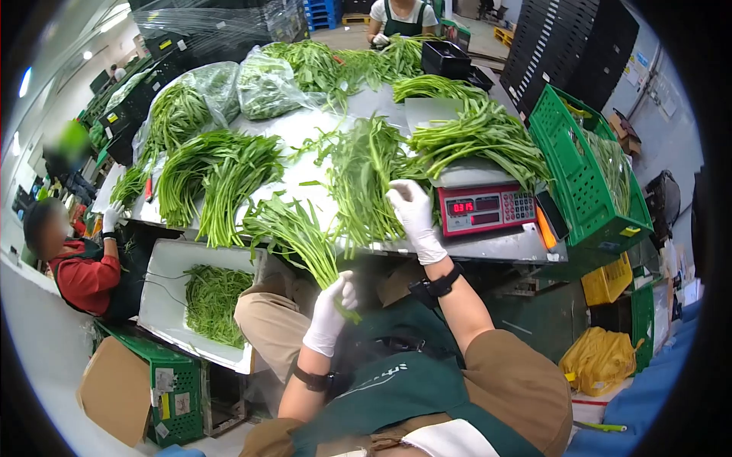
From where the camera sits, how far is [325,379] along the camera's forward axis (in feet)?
1.244

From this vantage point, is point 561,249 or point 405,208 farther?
point 561,249

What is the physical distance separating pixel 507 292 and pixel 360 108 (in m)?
1.310

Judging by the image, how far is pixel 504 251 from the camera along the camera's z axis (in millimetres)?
506

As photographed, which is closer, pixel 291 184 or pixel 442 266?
pixel 442 266

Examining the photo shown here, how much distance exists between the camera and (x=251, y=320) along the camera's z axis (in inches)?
20.31

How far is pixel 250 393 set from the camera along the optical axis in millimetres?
935

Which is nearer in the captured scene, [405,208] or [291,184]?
[405,208]

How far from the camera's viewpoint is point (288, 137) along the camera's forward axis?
27.98 inches

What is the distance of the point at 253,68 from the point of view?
783 mm

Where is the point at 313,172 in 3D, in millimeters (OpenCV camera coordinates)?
(-111, -147, 636)

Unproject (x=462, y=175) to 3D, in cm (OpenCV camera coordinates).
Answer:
(24.8, -11.5, 48.2)

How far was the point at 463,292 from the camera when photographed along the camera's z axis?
37.7 cm

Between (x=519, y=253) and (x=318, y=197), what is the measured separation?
55.3cm

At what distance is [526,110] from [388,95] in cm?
97.7

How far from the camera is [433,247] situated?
0.409 meters

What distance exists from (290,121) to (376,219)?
502mm

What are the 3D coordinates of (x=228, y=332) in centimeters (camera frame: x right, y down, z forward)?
(-57.9, 49.6, 89.5)

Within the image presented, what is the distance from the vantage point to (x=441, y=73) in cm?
74.3

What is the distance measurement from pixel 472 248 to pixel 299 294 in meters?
0.794

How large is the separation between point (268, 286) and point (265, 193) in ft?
0.983
